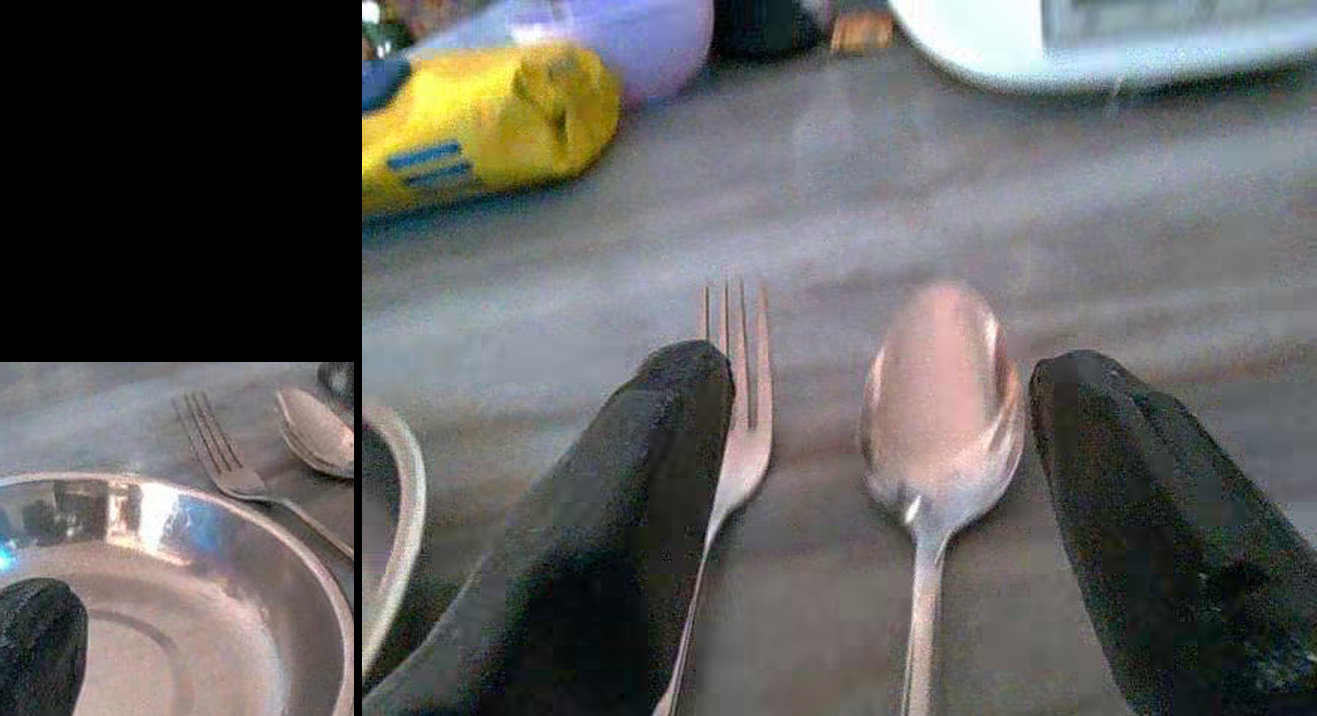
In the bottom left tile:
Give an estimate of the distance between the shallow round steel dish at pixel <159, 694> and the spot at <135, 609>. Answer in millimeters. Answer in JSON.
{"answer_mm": 35}
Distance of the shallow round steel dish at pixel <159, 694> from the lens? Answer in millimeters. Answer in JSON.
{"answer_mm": 188}
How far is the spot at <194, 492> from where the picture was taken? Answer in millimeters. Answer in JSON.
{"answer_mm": 230}
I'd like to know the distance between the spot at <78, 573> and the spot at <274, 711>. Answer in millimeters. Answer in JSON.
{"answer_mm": 84}
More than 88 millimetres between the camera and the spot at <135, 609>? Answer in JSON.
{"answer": true}
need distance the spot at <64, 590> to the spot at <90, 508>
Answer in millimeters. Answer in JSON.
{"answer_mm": 137}
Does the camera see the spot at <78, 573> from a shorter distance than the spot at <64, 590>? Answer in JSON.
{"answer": false}
